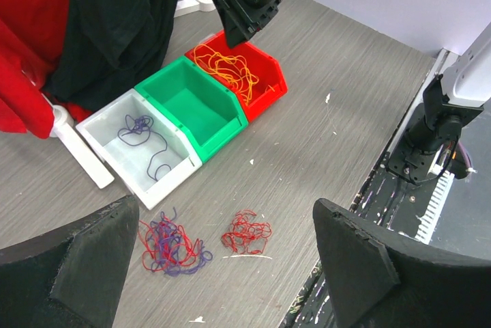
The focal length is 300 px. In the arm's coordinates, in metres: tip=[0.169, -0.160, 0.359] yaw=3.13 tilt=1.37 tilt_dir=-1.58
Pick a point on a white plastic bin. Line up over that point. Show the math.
White plastic bin: pixel (128, 157)
Spot straight below the gripper: (220, 286)
Gap right in the image ≈ -0.177 m
Gap up in the image ≈ 0.221 m
Image right, in the arm's axes = (cos(yaw), sin(yaw)) = (cos(3.13), sin(3.13)) = (-1.000, 0.012)
Image up, in the arm's axes = (-sin(yaw), cos(yaw)) = (-0.012, -1.000)
Move = gap right × image right + gap up × image up = -0.177 × (-1.000, 0.012) + 0.221 × (-0.012, -1.000) = (0.174, -0.223) m
Goal = tip + move = (0.169, -0.160) + (0.174, -0.223) = (0.343, -0.383) m
Length of the move = √(0.174² + (-0.223)²) = 0.283 m
Already lined up (within 0.02 m)? 0.283 ≥ 0.02, so no
